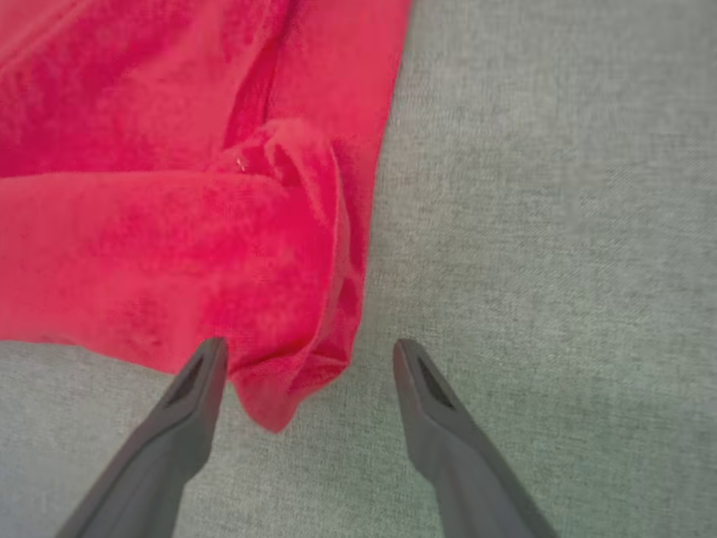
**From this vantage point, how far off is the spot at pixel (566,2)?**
About 15.9 centimetres.

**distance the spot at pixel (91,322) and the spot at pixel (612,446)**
About 17.1 centimetres.

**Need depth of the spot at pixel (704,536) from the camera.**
About 12.2 centimetres.

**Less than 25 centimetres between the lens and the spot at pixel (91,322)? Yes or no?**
Yes.

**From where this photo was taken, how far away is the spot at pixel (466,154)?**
About 15.1 centimetres.

